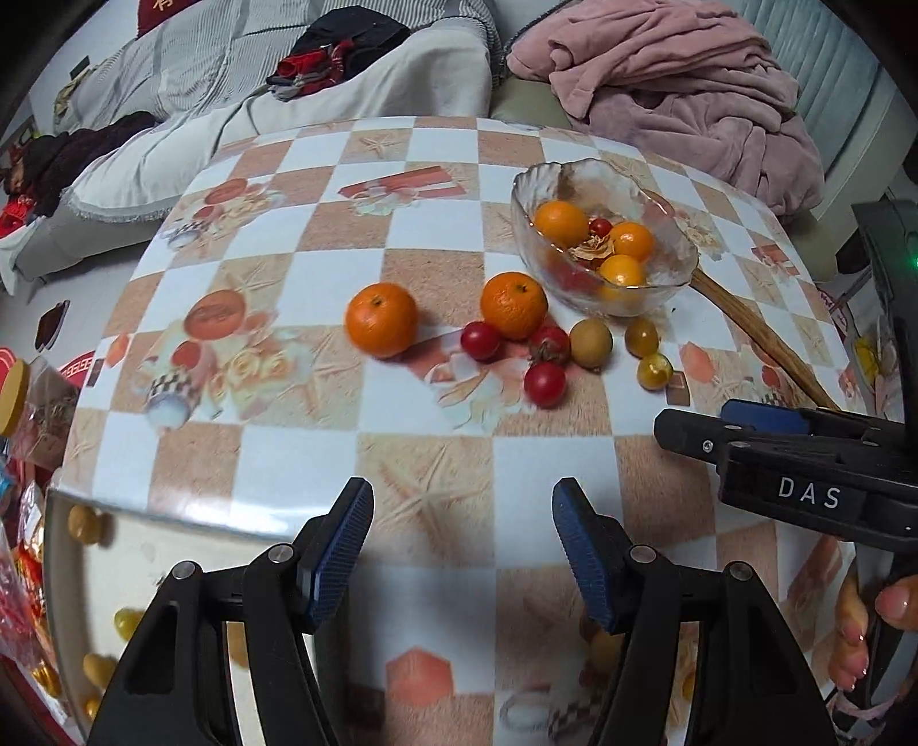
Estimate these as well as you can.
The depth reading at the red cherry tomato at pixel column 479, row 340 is 7.0 inches.
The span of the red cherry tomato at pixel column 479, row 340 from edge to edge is 0.8 inches.
